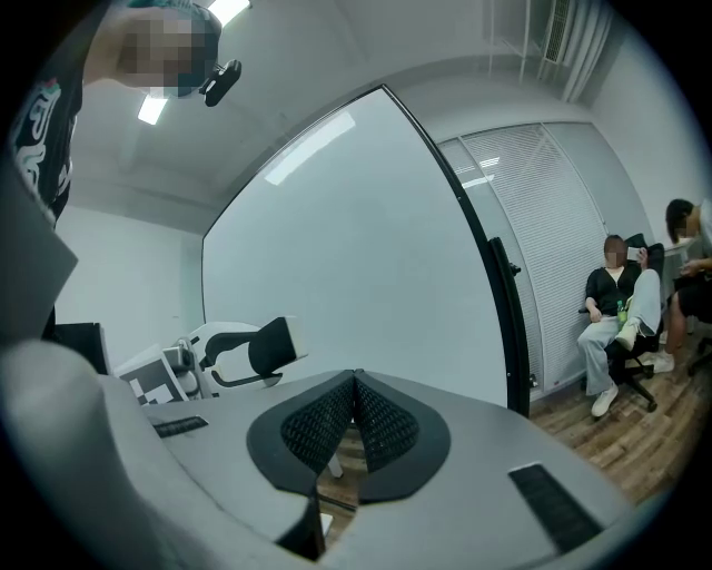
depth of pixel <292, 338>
17.1cm
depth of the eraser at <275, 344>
17.7cm
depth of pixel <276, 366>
17.7cm
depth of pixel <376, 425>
7.5cm
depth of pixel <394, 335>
29.3cm
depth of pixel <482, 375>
22.1cm
